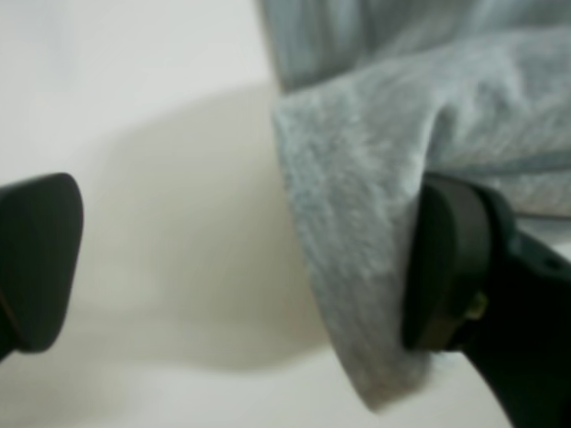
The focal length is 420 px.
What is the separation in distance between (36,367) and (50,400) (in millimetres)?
16

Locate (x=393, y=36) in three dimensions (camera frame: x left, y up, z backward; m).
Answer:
(-0.031, 0.052, -0.128)

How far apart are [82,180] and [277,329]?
90 mm

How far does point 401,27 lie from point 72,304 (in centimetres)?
14.7

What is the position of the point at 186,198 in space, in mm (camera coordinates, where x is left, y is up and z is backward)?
(36, 6, -146)

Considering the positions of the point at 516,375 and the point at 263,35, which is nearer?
the point at 516,375

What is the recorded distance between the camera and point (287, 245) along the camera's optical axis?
0.15 meters

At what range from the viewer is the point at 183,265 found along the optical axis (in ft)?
0.49

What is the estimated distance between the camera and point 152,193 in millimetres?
144

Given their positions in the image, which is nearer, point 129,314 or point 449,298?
point 449,298

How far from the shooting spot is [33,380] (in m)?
0.16

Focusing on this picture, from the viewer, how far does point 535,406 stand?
0.225 ft

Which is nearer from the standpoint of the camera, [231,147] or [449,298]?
[449,298]

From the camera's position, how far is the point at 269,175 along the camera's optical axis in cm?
14.6

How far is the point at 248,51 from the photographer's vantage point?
13.6 cm

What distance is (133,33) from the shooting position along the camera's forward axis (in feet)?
0.43

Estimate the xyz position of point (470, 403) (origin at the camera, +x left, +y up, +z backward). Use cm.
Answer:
(-7.3, -7.6, -17.2)

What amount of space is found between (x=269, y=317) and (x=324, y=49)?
0.317 ft

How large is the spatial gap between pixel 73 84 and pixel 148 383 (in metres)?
0.12

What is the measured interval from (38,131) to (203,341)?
97 mm

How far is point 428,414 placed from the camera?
0.17 meters
